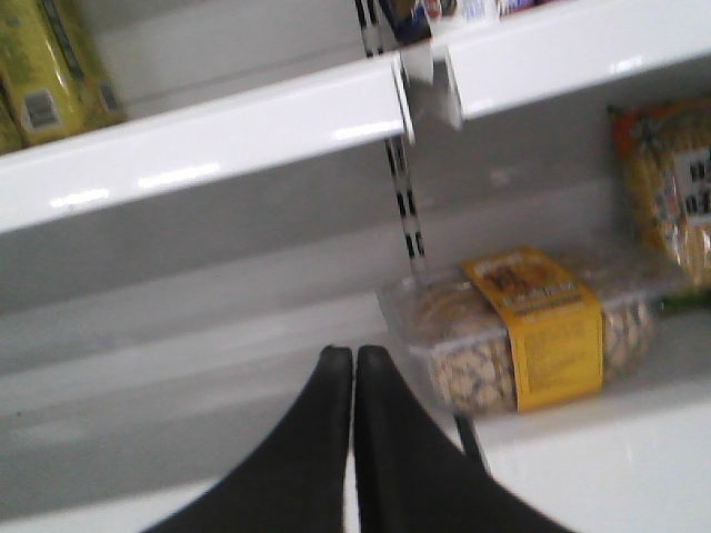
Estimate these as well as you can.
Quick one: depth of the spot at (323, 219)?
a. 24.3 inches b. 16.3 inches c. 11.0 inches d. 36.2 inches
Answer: a
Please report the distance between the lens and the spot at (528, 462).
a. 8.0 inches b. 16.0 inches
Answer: b
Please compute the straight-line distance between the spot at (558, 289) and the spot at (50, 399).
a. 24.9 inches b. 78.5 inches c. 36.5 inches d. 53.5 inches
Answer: a
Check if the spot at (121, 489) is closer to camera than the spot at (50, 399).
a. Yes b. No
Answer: a
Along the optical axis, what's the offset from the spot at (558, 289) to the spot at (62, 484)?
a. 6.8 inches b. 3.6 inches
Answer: b
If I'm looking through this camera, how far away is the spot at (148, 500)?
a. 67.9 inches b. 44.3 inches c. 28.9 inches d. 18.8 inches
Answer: d
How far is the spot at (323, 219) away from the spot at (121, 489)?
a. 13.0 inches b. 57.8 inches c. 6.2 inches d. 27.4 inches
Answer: a
